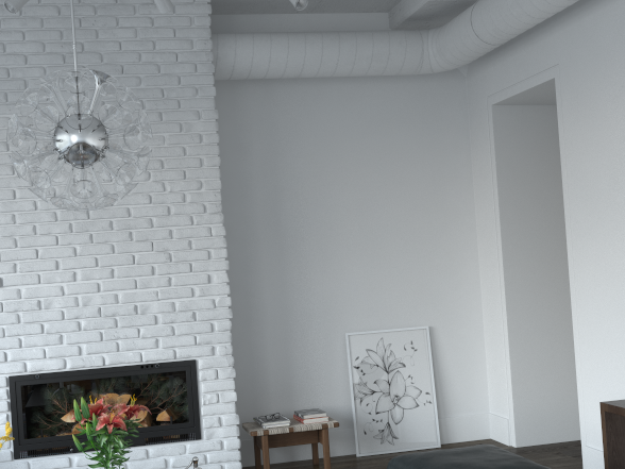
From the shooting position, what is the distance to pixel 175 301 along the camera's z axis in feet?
19.7

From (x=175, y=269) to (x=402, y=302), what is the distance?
1833 millimetres

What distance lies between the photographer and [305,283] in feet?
22.3

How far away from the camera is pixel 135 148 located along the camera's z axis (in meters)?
3.55

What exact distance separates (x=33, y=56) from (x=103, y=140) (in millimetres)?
2534

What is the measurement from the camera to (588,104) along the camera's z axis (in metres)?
5.47

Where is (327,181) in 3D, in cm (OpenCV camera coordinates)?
(11, -39, 688)

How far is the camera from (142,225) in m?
5.98

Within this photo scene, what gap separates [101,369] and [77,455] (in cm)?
55

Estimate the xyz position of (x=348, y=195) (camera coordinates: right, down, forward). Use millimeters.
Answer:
(260, -287, 6915)

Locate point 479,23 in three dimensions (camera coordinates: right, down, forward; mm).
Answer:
(1025, -1289, 5827)

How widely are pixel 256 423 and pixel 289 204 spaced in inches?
62.0

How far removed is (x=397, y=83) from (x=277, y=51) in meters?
1.11

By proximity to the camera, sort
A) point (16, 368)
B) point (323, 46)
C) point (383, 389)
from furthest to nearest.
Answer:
point (383, 389), point (323, 46), point (16, 368)

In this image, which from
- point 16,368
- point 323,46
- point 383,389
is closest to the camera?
point 16,368

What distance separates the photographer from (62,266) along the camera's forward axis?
5.85 meters

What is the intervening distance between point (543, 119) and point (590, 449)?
2437mm

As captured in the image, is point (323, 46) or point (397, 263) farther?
point (397, 263)

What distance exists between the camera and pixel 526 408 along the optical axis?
6.73 meters

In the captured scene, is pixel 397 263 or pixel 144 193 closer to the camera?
pixel 144 193

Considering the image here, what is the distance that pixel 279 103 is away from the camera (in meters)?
6.83

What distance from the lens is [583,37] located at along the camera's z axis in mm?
5488

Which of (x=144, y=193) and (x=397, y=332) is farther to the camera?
(x=397, y=332)
